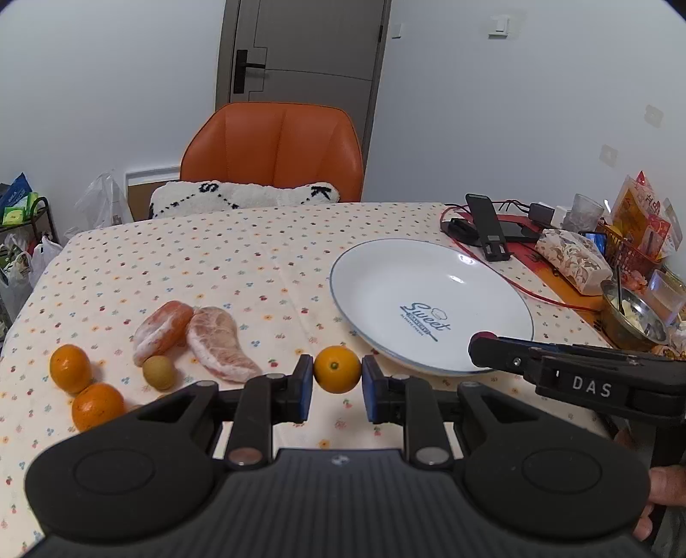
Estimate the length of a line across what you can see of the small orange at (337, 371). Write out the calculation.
Real size ≈ 2.3 cm
Endpoints: (337, 345), (337, 393)
Size in the image = 393 - 345 = 48 px
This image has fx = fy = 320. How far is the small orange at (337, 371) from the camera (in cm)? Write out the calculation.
Distance = focal length × real size / size in the image = 320 × 2.3 / 48 = 15.3 cm
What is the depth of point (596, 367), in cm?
10.2
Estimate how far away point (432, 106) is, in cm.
123.9
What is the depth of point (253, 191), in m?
0.728
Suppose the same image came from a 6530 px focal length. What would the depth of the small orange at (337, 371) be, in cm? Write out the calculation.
Distance = focal length × real size / size in the image = 6530 × 2.3 / 48 = 312.9 cm
